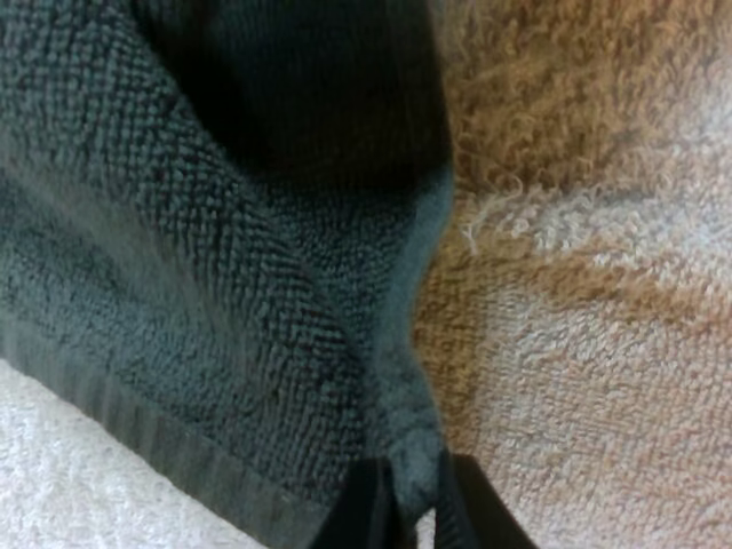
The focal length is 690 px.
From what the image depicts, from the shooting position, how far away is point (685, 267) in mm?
162

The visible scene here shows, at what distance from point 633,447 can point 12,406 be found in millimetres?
154

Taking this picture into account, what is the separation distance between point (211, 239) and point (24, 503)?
0.093 metres

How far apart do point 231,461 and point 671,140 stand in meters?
0.125

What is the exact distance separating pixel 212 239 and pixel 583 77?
0.086 meters

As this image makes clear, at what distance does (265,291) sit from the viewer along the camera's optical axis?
14.9cm

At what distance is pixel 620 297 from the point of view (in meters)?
0.164

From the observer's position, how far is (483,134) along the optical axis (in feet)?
0.502

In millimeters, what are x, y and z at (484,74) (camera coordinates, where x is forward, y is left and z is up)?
(149, -24, 45)

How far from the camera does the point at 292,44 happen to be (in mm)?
144

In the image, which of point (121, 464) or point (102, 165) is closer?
point (102, 165)

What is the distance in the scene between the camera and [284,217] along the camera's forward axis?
155mm

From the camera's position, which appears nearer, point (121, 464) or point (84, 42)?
point (84, 42)

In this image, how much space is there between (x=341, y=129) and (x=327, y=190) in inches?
0.53

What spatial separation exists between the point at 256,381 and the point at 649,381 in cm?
9.4

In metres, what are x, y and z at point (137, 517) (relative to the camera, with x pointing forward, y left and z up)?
(0.181, 0.061, -0.060)

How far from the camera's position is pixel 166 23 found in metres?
0.144

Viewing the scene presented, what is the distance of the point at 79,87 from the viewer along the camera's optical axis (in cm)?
13.6

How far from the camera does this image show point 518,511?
179 mm

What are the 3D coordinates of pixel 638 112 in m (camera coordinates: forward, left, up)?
(0.153, -0.058, 0.038)
